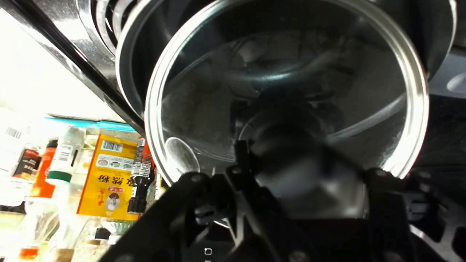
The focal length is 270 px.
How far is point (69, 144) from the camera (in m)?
0.533
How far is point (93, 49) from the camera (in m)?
0.280
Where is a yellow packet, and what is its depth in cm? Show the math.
Location: (106, 197)
Edges: (106, 217), (126, 141)
Span in pixels = √((126 - 106)² + (217 - 141)²) = 79 px
Actual span ≈ 16.3 cm
Depth = focal length · actual span / span in pixels = 270 · 16.3 / 79 = 55.7 cm
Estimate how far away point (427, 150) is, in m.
0.473
